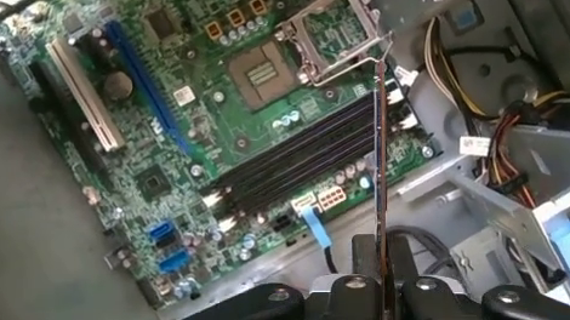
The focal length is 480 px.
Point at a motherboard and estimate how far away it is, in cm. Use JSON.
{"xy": [198, 83], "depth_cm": 35.3}
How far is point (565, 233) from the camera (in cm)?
21.5
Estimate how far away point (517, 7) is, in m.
0.37
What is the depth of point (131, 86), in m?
0.34
